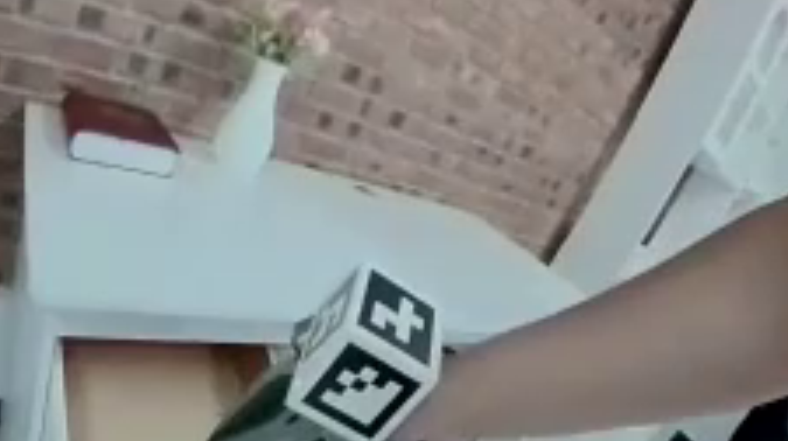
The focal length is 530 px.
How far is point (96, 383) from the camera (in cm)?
74.8
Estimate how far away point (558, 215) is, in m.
2.436
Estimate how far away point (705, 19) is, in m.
1.945
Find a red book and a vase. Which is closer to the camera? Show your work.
Red book: pixel (120, 131), depth ~ 87.2 cm
Vase: pixel (253, 110), depth ~ 110.7 cm
Compare the depths: 87.2 < 110.7
Closer to the camera: red book
